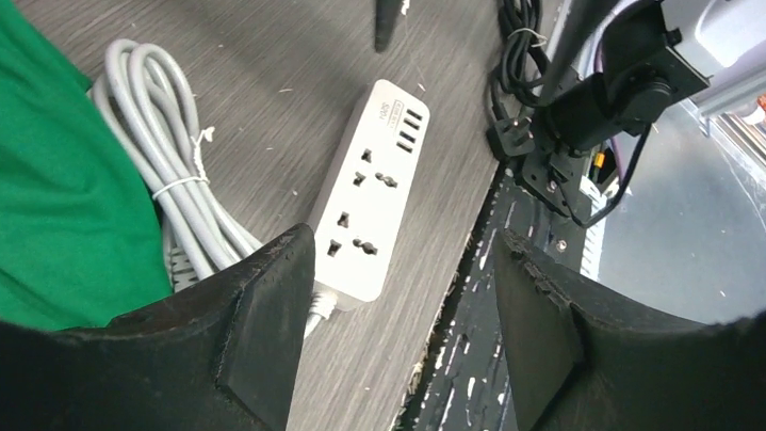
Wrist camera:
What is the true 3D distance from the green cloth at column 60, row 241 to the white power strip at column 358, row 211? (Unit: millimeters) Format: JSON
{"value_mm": 146}
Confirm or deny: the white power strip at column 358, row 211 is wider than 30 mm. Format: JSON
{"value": true}
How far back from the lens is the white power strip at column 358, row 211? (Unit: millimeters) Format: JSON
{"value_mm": 280}
